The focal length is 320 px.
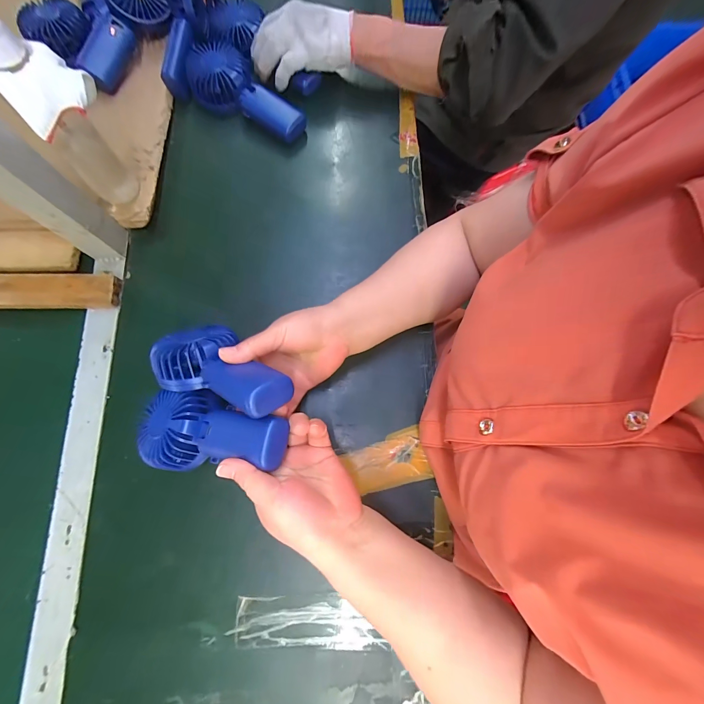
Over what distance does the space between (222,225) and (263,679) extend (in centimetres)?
56.1

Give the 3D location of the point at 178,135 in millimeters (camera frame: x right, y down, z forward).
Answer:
(-258, -322, 475)

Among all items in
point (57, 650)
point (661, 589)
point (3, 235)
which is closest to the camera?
point (661, 589)

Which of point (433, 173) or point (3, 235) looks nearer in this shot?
point (3, 235)

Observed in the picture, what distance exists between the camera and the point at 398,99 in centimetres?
50.7

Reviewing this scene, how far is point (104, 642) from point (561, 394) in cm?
47.5

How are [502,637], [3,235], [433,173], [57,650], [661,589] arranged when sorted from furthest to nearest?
[433,173]
[3,235]
[57,650]
[502,637]
[661,589]

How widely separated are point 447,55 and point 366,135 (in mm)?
133

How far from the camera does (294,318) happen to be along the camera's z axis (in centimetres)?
29.6

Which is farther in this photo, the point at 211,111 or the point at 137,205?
the point at 211,111

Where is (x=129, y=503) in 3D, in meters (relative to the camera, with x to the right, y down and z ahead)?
(-0.245, 0.166, 0.352)

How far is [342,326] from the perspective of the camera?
30.8 centimetres

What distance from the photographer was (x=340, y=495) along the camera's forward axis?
0.845 ft

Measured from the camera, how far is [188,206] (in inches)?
18.44

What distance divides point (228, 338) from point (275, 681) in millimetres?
348

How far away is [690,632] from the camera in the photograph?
13.3 centimetres

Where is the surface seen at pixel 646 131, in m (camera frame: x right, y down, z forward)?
(0.161, -0.120, 0.174)

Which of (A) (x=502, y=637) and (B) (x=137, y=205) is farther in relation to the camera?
(B) (x=137, y=205)

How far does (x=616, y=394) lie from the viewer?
17.7 centimetres

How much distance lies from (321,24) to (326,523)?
0.58 metres

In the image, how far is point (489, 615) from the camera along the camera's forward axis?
25.1 cm

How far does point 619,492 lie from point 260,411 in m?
0.23

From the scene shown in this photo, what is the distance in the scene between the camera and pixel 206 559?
34.3 centimetres
